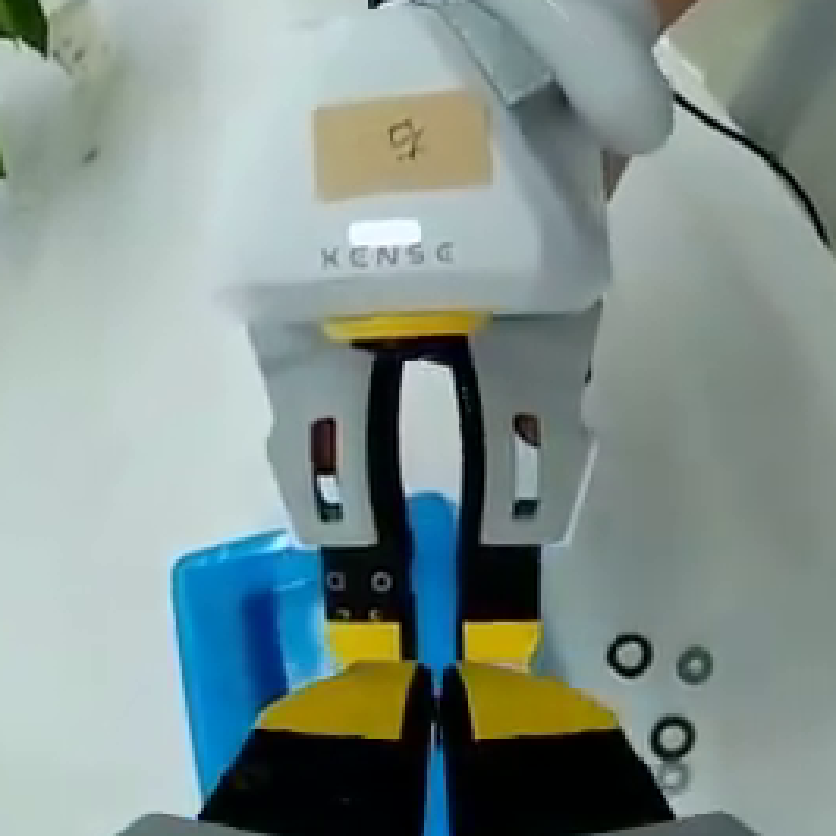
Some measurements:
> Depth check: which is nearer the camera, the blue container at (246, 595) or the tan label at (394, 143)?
Of the blue container at (246, 595) and the tan label at (394, 143), the camera is closer to the tan label.
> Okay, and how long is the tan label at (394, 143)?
Along its longest axis, the tan label at (394, 143) measures 25 millimetres.
